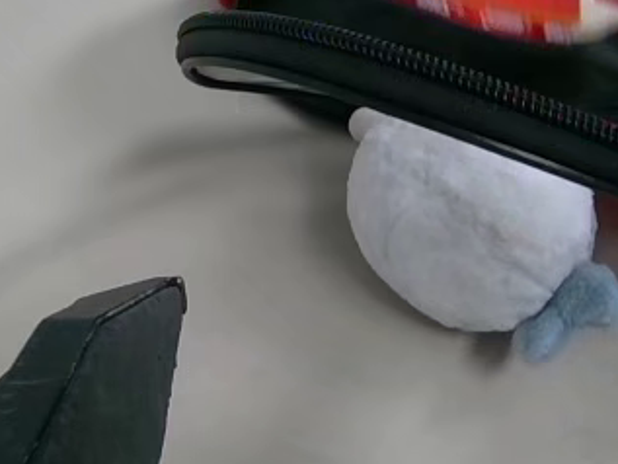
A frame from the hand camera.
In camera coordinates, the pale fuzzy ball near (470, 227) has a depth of 189 millimetres.
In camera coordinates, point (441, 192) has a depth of 192 millimetres.
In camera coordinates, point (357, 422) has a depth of 204 millimetres.
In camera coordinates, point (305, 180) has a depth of 254 millimetres.
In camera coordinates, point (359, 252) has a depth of 238 millimetres.
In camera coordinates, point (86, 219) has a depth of 253 millimetres.
